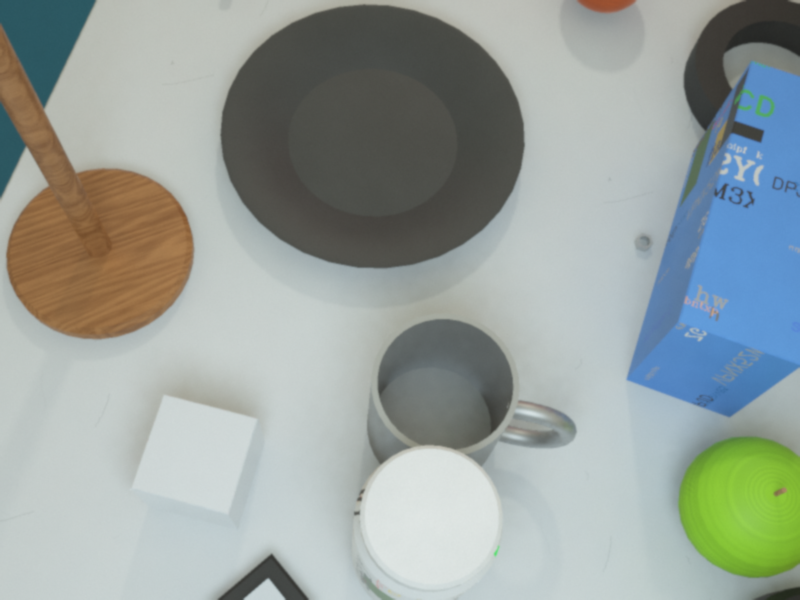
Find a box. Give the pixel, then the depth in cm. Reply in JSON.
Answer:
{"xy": [731, 257], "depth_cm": 50.5}

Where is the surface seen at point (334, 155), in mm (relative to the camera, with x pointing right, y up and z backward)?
(-41, 90, -622)

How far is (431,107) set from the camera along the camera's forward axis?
2.097 feet

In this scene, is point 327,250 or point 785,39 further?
point 785,39

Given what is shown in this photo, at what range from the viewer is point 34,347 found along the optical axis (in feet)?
1.871

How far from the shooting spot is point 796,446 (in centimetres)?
57.3

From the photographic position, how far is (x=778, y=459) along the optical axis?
504 millimetres

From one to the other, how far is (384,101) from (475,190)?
8.7 centimetres

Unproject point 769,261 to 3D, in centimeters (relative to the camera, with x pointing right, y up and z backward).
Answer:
(18.7, 2.0, -50.5)

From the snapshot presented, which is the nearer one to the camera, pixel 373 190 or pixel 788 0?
pixel 373 190

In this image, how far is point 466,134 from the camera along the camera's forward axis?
24.82 inches

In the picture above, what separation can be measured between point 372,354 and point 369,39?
0.212 m

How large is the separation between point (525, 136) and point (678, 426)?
206 mm

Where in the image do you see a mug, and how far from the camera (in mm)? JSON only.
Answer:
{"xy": [453, 393], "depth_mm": 570}

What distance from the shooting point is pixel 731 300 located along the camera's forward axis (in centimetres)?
49.6

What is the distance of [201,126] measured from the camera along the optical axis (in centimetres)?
63.0

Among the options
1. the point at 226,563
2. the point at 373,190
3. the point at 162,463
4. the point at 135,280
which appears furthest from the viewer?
the point at 373,190

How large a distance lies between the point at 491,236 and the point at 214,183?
174mm

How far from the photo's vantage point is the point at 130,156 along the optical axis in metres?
0.619
